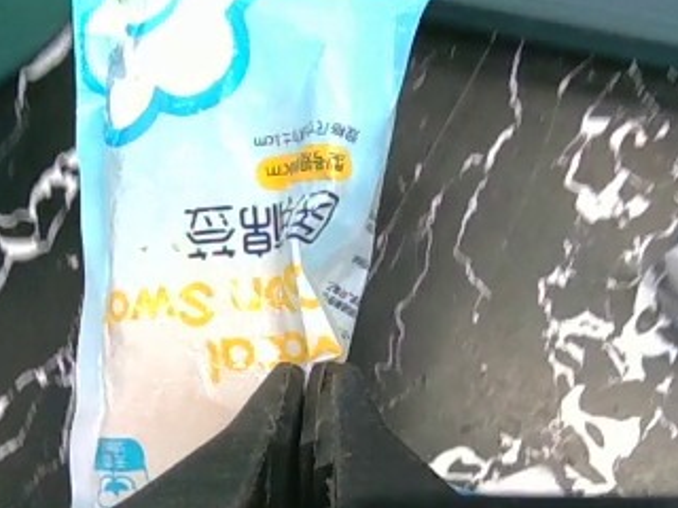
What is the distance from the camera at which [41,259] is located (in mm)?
324

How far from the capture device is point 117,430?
162mm

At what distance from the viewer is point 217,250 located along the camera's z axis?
15.7cm

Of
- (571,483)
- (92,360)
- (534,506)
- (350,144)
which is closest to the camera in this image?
(534,506)

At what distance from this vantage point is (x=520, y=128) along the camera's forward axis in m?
0.31

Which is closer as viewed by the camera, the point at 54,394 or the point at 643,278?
the point at 643,278

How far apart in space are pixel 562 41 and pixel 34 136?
0.21m

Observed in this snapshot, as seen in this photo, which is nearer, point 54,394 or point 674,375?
point 674,375

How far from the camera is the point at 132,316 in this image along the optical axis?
162 millimetres

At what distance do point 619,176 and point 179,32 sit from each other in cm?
18.8

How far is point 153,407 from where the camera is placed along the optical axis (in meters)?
0.16

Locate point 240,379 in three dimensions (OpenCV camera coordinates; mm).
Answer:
(-18, 23, 154)

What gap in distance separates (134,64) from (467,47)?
18.2 centimetres

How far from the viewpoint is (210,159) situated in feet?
0.52

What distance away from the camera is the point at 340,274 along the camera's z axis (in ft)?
0.49

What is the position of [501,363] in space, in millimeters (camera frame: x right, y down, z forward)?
(56, 38, 286)

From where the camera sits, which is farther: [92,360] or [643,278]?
[643,278]

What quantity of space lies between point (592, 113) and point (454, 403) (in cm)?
11.8

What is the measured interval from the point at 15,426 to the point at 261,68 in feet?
0.68

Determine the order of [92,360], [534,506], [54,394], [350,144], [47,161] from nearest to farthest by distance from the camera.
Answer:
[534,506] → [350,144] → [92,360] → [54,394] → [47,161]

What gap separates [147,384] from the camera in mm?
160

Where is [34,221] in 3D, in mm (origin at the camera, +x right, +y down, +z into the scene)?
(-119, -13, 329)

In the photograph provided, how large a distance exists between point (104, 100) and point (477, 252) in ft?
0.53
